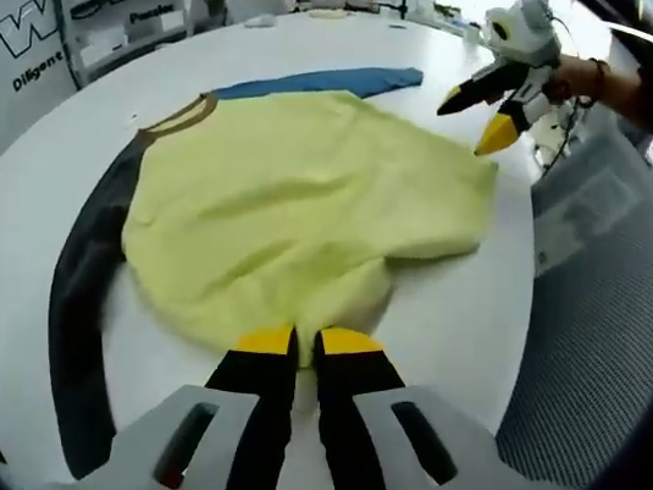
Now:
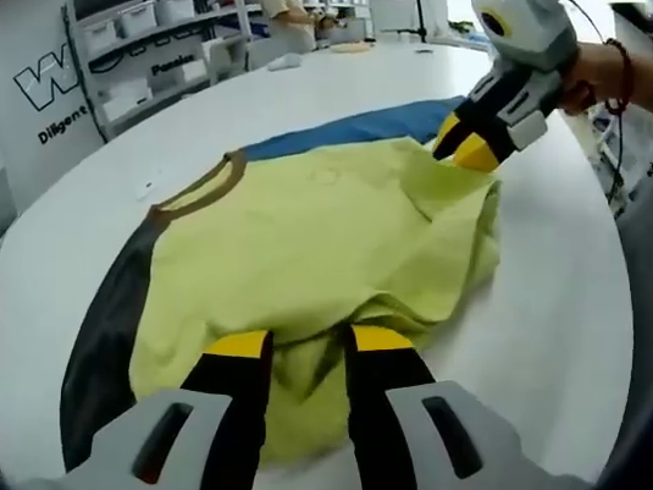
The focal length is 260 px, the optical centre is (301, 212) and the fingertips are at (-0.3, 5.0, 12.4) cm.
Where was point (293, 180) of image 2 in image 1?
[254, 113]
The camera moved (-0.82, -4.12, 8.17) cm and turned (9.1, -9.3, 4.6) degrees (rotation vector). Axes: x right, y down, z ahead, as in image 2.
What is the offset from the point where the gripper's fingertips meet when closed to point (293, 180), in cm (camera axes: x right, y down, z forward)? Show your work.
Same point in image 1: (254, 113)
Lens distortion: too large to triangulate
Depth by eye ≈ 26.8 cm
Right of the camera = (x - centre x) * depth / focal length = (293 - 301) * 26.8 / 260 = -0.8 cm
Down from the camera = (y - centre y) * depth / focal length = (180 - 212) * 26.8 / 260 = -3.3 cm
Offset = (right, down, depth) - fingertips = (-0.8, -3.3, 26.8) - (-0.3, 5.0, 12.4) = (-0.5, -8.3, 14.4) cm
Between the fingers? no
